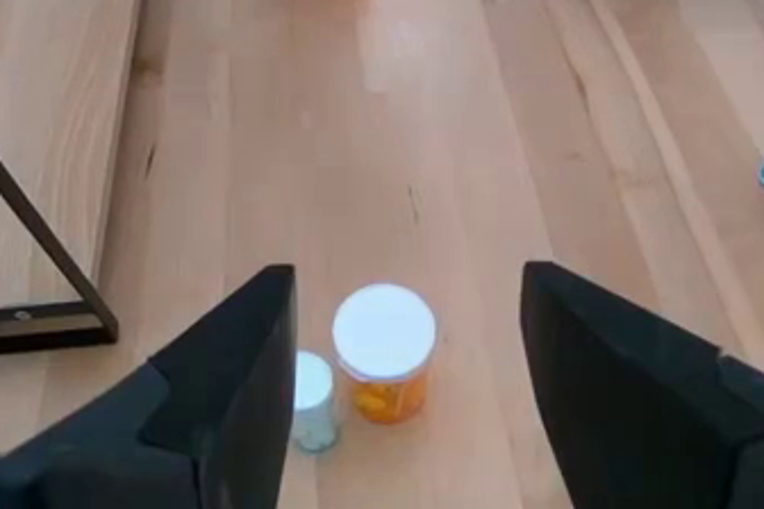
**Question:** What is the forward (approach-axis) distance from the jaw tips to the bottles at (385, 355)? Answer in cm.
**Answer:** Along where the gripper points, the separation between its tips and the bottles at (385, 355) is 17.3 cm.

